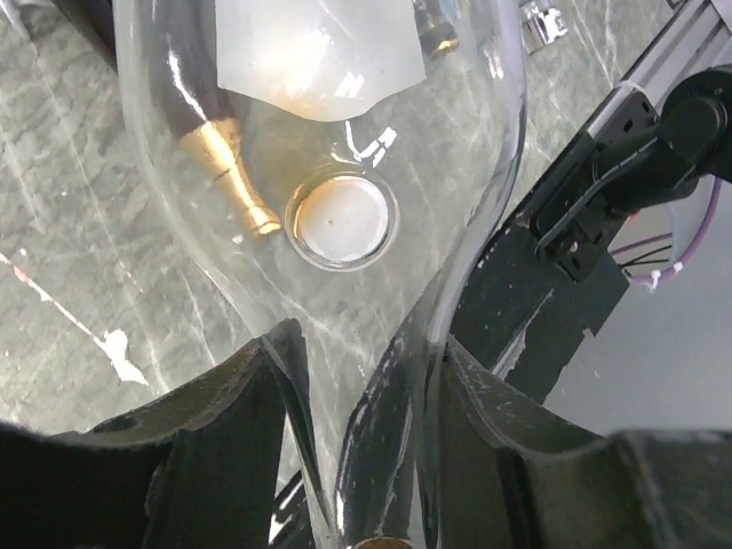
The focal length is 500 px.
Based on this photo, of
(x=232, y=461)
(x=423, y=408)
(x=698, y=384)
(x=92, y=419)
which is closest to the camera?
(x=232, y=461)

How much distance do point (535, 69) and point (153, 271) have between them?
0.345m

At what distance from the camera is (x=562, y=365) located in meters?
0.390

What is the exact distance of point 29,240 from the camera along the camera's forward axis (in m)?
0.260

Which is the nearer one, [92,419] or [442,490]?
[442,490]

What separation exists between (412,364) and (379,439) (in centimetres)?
1.9

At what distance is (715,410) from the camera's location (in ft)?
1.524

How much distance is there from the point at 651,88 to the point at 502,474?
537 millimetres

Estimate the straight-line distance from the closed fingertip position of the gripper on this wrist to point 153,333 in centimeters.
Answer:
17.5

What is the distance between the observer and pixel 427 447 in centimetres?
11.6

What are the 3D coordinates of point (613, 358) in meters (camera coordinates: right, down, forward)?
(0.213, 0.072, 0.415)

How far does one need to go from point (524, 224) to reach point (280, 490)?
26.3cm

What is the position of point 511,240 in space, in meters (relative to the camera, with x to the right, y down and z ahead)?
(0.115, -0.027, 0.384)

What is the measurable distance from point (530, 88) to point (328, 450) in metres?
0.387

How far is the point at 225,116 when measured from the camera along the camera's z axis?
5.53 inches

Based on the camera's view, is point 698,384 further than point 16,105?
Yes

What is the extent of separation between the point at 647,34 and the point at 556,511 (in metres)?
0.577

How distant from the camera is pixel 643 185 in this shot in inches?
14.53

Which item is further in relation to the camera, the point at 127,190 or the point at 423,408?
the point at 127,190

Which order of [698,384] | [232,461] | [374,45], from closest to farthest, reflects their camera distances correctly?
[232,461] < [374,45] < [698,384]

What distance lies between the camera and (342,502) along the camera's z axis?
0.116m

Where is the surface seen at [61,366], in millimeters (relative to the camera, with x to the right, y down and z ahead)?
(-158, 48, 260)

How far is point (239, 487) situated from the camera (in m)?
0.092

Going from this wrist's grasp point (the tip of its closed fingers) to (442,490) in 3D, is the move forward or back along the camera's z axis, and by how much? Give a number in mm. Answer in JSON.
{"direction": "back", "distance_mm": 31}

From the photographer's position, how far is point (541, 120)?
1.357ft

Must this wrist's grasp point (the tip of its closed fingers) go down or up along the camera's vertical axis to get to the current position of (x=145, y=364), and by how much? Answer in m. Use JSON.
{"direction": "down", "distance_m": 0.031}

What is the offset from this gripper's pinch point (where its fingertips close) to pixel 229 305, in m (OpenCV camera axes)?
(-0.081, 0.000, 0.148)
